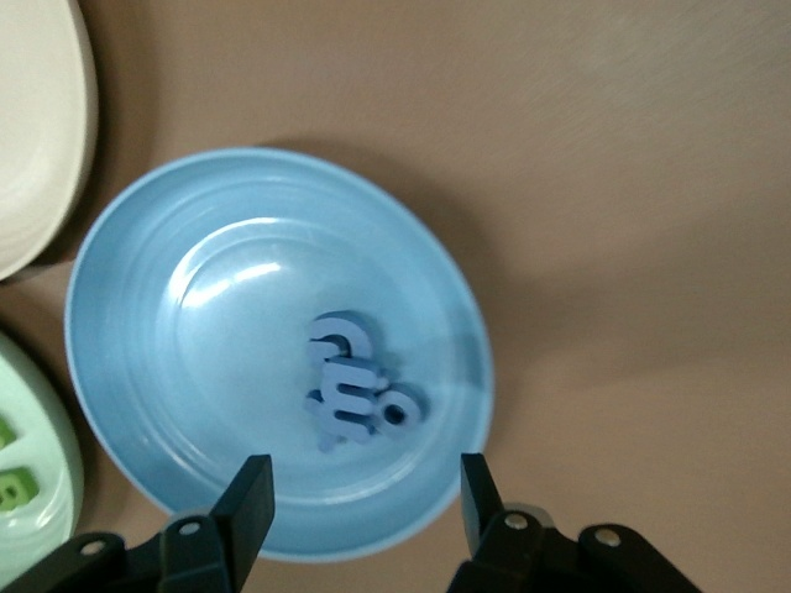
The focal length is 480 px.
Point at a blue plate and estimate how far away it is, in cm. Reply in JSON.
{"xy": [207, 271], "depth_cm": 22.5}
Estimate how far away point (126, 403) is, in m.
0.240
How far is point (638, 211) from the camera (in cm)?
19.0
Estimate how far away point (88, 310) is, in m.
0.221
